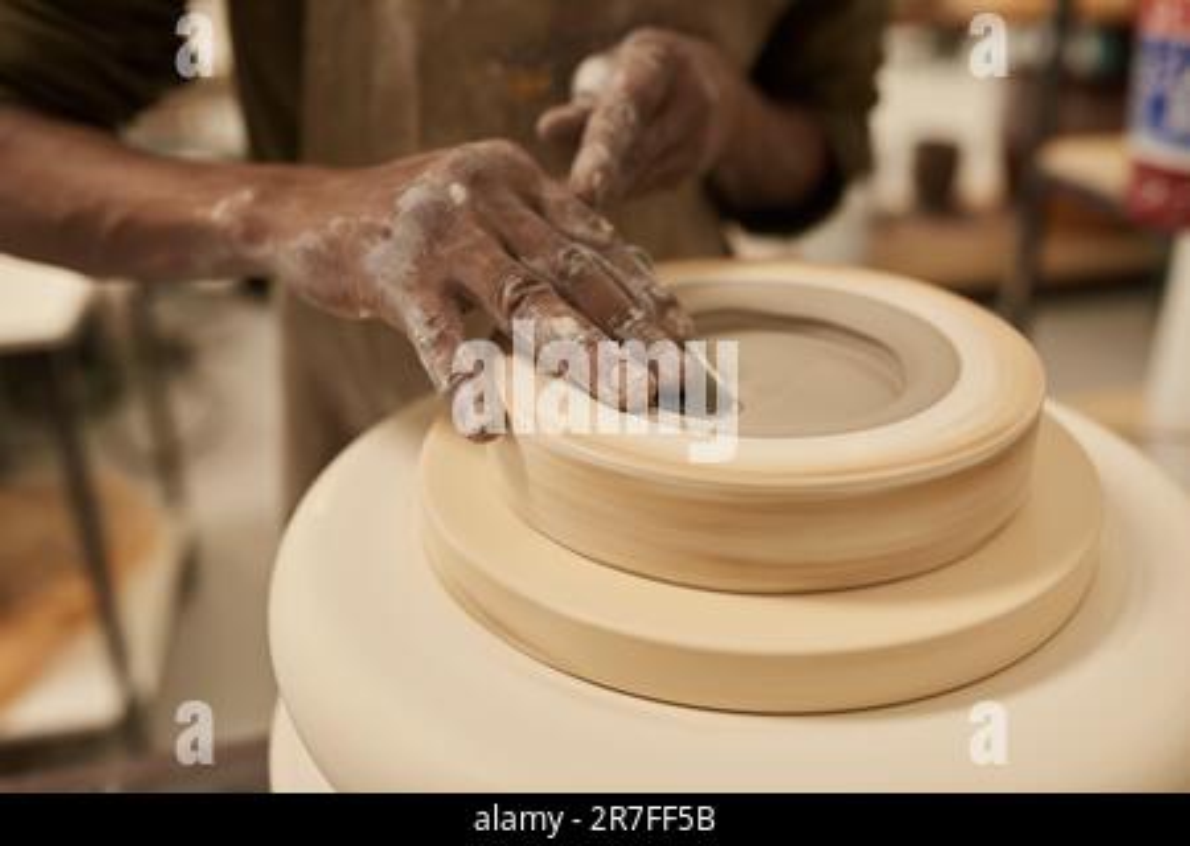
Estimate depth: the clay plate form at column 765, row 625. Report lengths in metres.

0.732

Could you estimate how far the stacked clay form at column 802, row 511 is from the camera? Report lengths in metres.

0.732

The stacked clay form at column 802, row 511 — how long is it? Report lengths in metres.

0.271

how long the clay plate form at column 765, row 625 in real life
Report lengths in metres.

0.254

